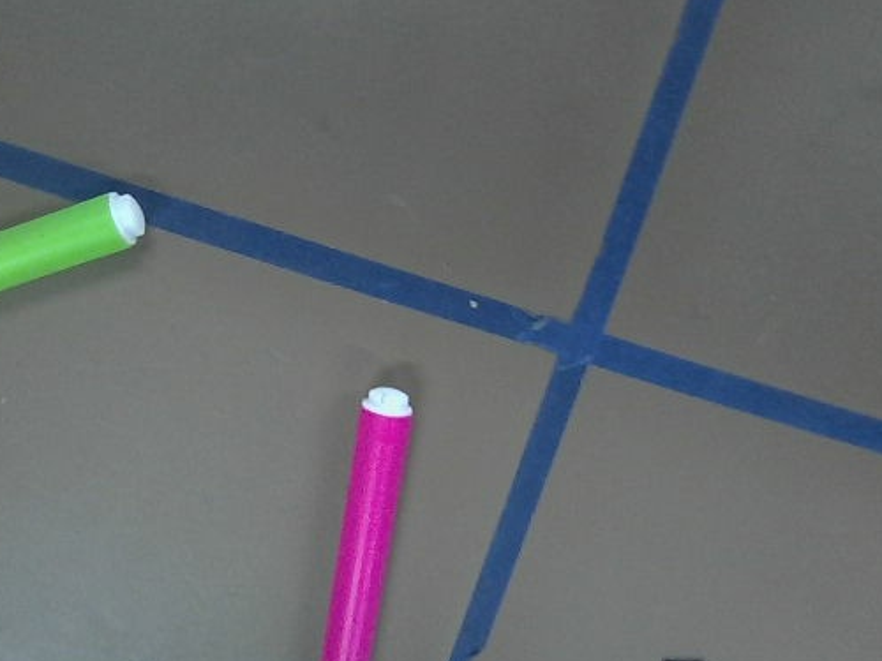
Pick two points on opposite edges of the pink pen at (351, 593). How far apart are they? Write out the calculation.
Actual size ≈ 1.5 cm
Opposite edges: (333, 590), (380, 598)
Size in pixels = √((380 - 333)² + (598 - 590)²) = 48 px
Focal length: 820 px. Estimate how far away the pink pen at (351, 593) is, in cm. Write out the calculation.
Distance from the camera = focal length · actual size / size in pixels = 820 · 1.5 / 48 = 25.6 cm
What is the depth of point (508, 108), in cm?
23.3
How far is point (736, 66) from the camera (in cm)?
23.2
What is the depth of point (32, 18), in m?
0.227
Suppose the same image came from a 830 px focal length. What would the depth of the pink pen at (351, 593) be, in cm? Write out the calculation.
Distance from the camera = focal length · actual size / size in pixels = 830 · 1.5 / 48 = 25.9 cm
